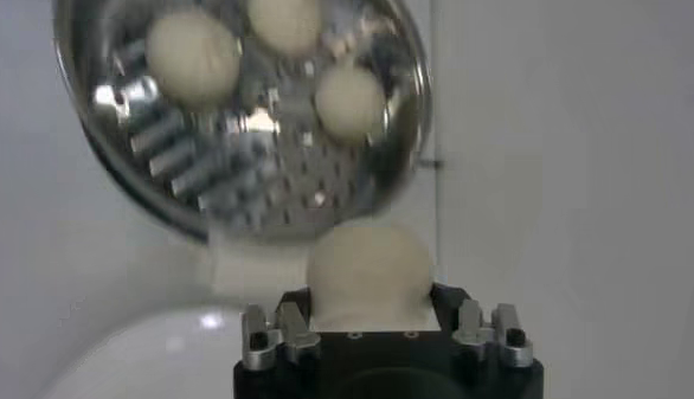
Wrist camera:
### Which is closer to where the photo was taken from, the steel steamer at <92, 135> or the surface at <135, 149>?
the steel steamer at <92, 135>

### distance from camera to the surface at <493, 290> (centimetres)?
about 51.9 cm

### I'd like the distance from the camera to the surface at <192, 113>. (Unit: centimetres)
about 34.9 cm

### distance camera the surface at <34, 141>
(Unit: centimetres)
about 41.7 cm

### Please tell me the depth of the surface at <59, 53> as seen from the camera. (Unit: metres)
about 0.249 m

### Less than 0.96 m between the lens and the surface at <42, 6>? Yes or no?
yes

